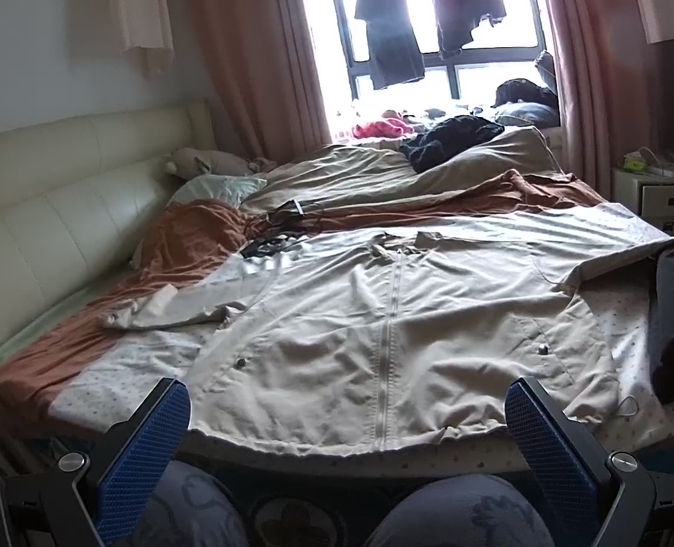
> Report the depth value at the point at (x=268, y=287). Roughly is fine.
That's 88 centimeters.
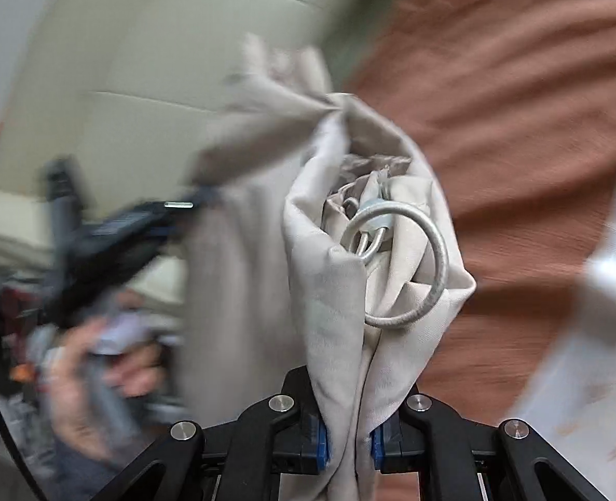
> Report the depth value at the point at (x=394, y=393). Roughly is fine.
That's 8 centimeters.
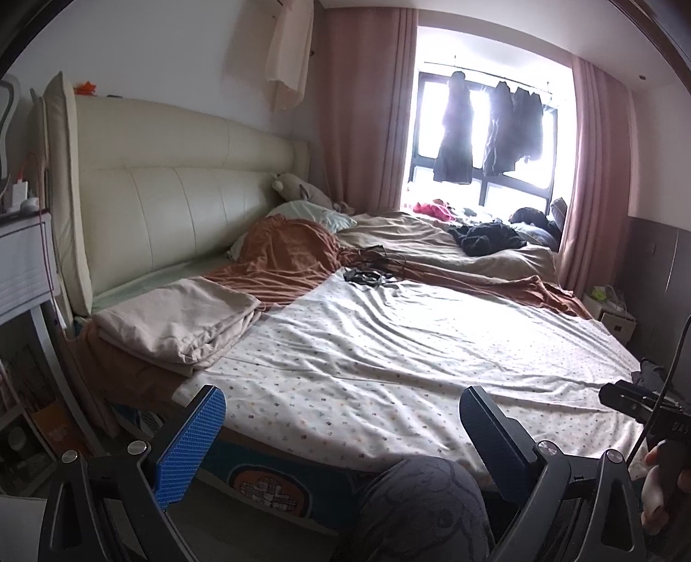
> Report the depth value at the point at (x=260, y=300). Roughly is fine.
That's 77 centimeters.
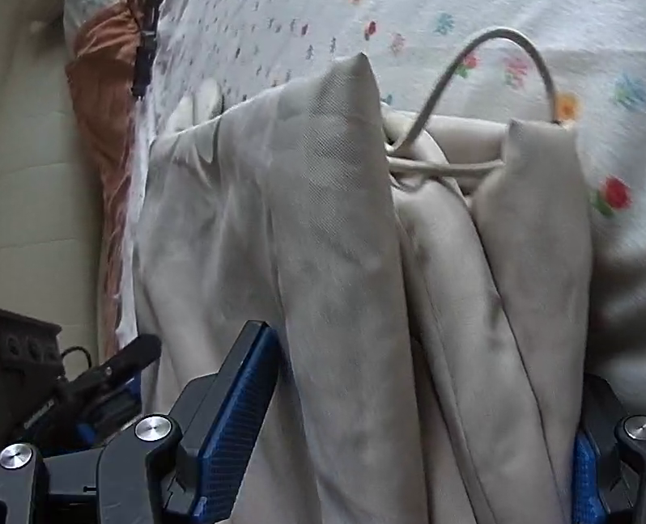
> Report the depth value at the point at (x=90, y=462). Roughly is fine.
That's 8 centimeters.
